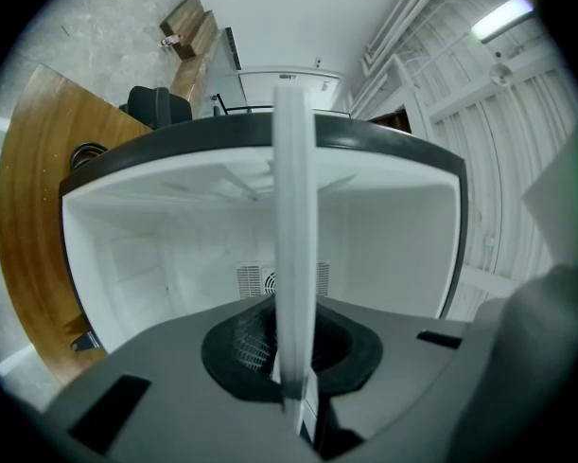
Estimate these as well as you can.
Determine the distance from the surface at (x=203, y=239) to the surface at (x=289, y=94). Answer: Approx. 27.8 cm
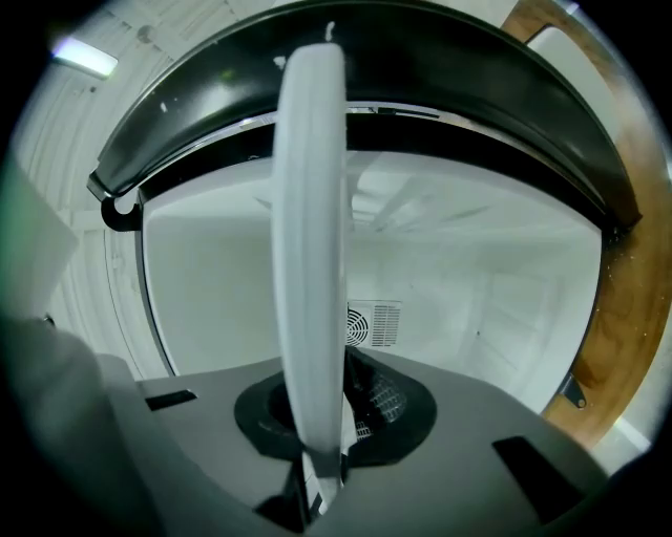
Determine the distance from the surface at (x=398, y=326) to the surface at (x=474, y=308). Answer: Approx. 14.8 cm
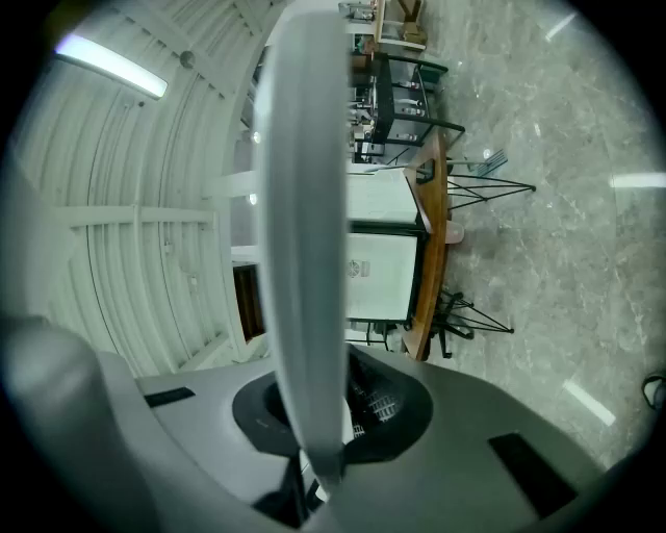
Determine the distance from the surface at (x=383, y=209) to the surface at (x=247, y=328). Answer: Approx. 256.8 cm
